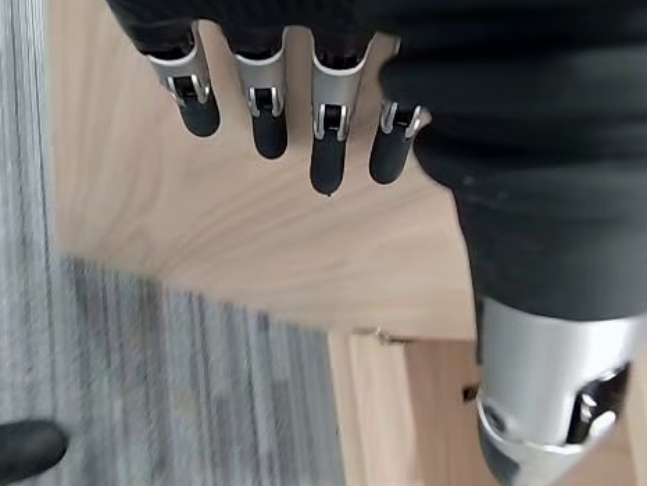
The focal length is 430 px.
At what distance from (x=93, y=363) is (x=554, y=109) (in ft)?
1.942

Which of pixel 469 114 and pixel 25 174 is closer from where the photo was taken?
pixel 469 114

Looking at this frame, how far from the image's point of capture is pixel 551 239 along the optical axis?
0.066 metres

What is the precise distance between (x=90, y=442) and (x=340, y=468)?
1.257 ft

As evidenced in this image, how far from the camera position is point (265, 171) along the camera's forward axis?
0.625ft

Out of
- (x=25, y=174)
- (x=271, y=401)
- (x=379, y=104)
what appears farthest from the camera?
(x=271, y=401)

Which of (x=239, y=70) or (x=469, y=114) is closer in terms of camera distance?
(x=469, y=114)

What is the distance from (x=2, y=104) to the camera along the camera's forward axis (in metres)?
0.521

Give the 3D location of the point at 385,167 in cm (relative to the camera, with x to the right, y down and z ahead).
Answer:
(2.1, -2.6, 15.3)

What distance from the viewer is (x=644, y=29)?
0.160 ft

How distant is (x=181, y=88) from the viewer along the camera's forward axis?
0.124m

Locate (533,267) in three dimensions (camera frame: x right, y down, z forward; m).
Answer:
(0.033, 0.004, 0.070)

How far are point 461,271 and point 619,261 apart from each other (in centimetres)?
18.7

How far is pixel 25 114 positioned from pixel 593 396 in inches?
25.48

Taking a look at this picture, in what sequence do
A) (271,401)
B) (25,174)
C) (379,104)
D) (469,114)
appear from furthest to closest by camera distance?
(271,401) > (25,174) > (379,104) > (469,114)

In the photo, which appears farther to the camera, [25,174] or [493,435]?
[25,174]

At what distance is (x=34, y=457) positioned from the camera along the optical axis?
1.566 ft

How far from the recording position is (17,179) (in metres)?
0.516

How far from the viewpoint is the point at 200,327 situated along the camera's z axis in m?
0.606

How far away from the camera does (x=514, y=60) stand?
56mm

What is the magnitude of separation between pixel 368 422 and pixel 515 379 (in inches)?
24.58

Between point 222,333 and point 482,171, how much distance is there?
1.967 feet

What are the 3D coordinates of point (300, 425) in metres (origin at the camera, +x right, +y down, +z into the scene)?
(-0.036, 0.286, 0.669)
